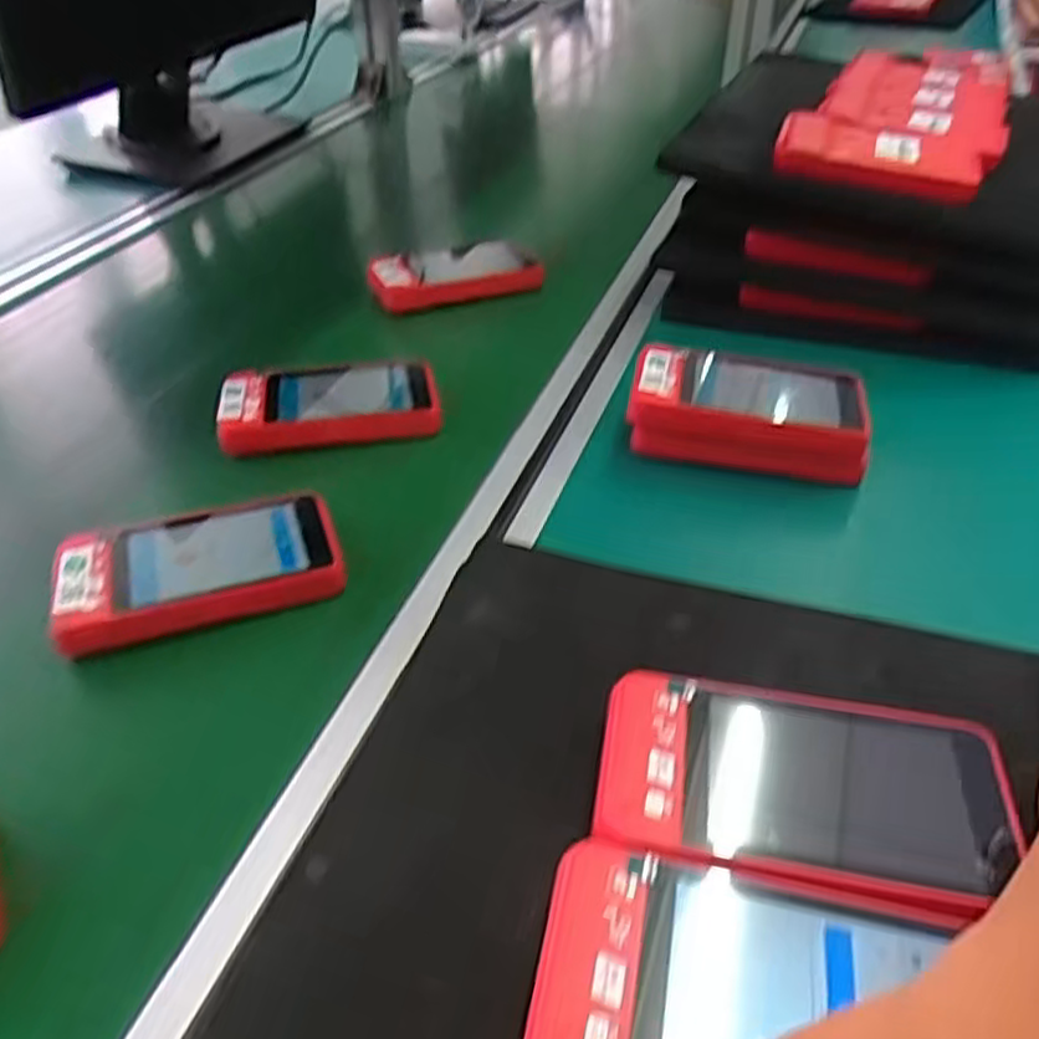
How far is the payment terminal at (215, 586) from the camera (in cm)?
38.1
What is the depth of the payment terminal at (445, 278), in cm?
62.9
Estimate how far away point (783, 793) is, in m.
0.246
